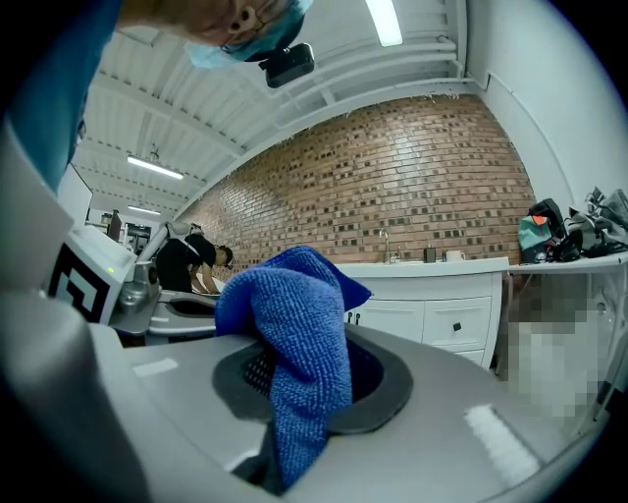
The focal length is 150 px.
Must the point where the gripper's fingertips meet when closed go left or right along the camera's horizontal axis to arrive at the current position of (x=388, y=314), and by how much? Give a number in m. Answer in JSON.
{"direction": "right", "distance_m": 0.303}

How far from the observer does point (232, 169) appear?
2.236 meters

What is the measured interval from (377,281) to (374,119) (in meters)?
1.493

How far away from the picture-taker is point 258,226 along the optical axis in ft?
5.398

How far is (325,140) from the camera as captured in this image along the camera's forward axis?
1.334 meters

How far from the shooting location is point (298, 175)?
144.0cm

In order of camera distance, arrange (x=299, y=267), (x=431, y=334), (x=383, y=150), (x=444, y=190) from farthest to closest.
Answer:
(x=383, y=150) > (x=444, y=190) > (x=431, y=334) > (x=299, y=267)

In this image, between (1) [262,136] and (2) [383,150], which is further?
(1) [262,136]

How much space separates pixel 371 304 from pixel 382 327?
11.1cm

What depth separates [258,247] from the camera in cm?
160.5

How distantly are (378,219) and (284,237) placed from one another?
2.864 feet

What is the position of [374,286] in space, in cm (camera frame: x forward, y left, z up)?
(58.2, -24.3, -15.8)

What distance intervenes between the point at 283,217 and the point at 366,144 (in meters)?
1.044

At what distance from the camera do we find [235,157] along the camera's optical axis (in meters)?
2.175

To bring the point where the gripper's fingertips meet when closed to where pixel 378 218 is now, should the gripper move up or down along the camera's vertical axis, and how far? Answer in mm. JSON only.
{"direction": "up", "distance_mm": 270}

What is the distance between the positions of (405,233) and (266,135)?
2.312 m

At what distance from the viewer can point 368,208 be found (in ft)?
3.504

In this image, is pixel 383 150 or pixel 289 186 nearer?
pixel 383 150

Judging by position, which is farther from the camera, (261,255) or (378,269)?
(261,255)

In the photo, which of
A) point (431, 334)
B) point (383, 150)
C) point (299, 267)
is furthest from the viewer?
point (383, 150)

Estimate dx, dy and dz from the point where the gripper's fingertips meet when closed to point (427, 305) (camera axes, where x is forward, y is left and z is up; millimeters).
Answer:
(363, -436, -165)

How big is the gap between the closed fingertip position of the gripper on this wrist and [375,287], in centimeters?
54.7

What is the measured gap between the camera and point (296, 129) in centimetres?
154.0

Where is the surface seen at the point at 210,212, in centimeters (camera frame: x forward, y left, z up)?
(242.4, 199.1, 67.3)

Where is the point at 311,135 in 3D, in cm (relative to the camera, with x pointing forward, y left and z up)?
(143.7, 4.7, 127.9)

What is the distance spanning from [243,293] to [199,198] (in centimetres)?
413.5

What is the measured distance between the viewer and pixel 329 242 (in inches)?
47.02
